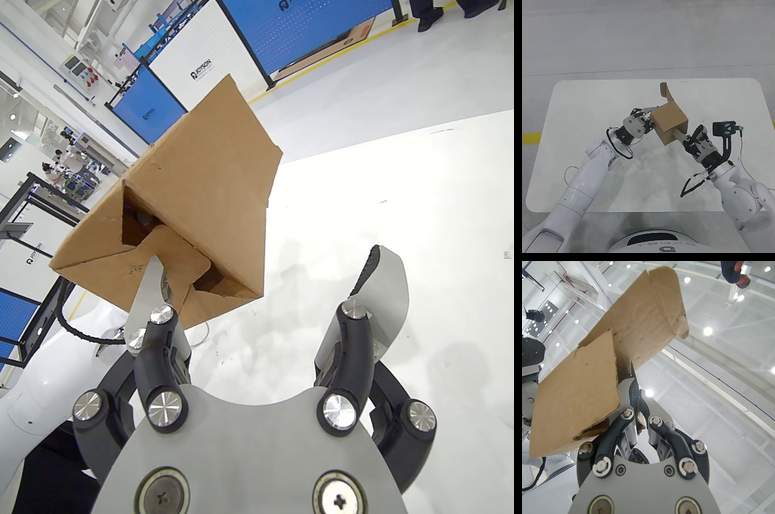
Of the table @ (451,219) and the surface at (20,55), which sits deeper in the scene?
surface at (20,55)
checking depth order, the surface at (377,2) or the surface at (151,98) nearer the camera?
surface at (377,2)
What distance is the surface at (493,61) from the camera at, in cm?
107
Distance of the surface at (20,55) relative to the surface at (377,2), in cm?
368
